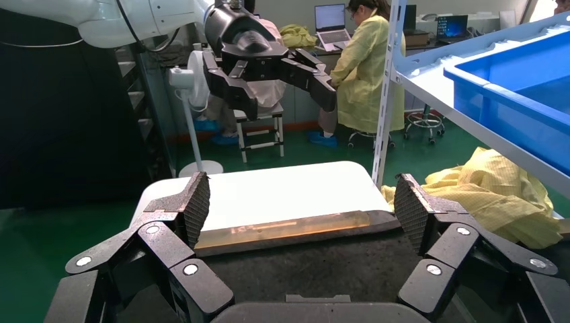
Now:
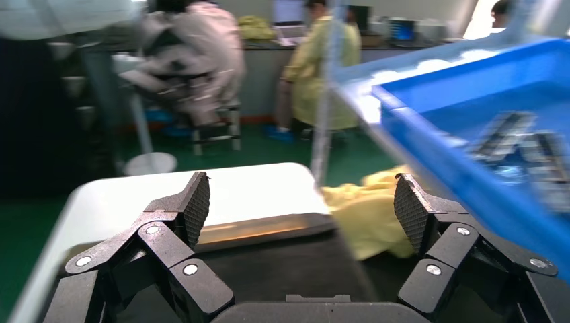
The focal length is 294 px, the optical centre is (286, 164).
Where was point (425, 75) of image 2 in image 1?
[510, 51]
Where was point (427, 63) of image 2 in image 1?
[498, 46]
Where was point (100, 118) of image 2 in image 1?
[155, 129]
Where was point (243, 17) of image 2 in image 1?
[286, 26]
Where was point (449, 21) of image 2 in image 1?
[504, 12]
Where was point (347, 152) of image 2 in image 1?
[396, 155]
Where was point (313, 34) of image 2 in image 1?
[356, 37]
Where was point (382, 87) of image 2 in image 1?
[459, 68]
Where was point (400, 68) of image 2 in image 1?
[469, 53]
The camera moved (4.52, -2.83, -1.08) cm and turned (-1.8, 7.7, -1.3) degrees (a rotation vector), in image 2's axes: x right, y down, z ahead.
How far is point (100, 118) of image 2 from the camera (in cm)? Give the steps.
In image 1: (155, 129)
Lens distortion: small
With the camera's turn undone = (155, 129) rotated by (1.8, -7.7, 1.3) degrees = (105, 113)
Parallax in x = 105 - 100 = 5 px, too small to triangulate
Depth ≈ 176.2 cm
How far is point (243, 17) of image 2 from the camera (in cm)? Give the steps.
In image 1: (286, 26)
Lens distortion: small
With the camera's turn undone = (286, 26) rotated by (1.8, -7.7, 1.3) degrees = (249, 13)
Parallax in x = 249 - 243 = 6 px, too small to triangulate
Depth ≈ 229.9 cm
